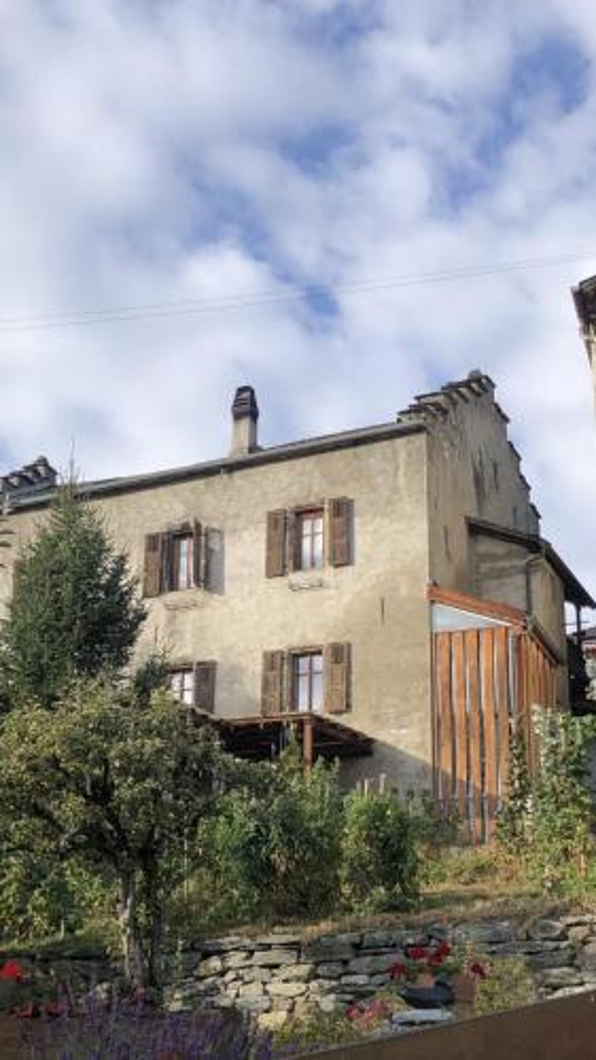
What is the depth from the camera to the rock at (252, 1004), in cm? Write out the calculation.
Opposite edges: (235, 1004), (270, 1003)
True size parallel to the image plane ≈ 35.1 cm
Apparent size = sqrt((270 - 235)^2 + (1004 - 1003)^2) = 35 px
Focal length ≈ 1250 px
Distance = focal length * true size / apparent size = 1250 * 35.1 / 35 = 1253.6 cm
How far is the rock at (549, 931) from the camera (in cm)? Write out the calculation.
Opposite edges: (528, 931), (566, 931)
True size parallel to the image plane ≈ 36.3 cm
Apparent size = 566 - 528 = 38 px
Distance = focal length * true size / apparent size = 1250 * 36.3 / 38 = 1194.1 cm
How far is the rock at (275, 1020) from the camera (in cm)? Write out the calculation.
Opposite edges: (257, 1021), (288, 1016)
True size parallel to the image plane ≈ 30.5 cm
Apparent size = sqrt((288 - 257)^2 + (1021 - 1016)^2) = 31 px
Distance = focal length * true size / apparent size = 1250 * 30.5 / 31 = 1229.8 cm
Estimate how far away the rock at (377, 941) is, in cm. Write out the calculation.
Opposite edges: (362, 944), (396, 942)
True size parallel to the image plane ≈ 34.0 cm
Apparent size = sqrt((396 - 362)^2 + (944 - 942)^2) = 34 px
Distance = focal length * true size / apparent size = 1250 * 34.0 / 34 = 1250.0 cm
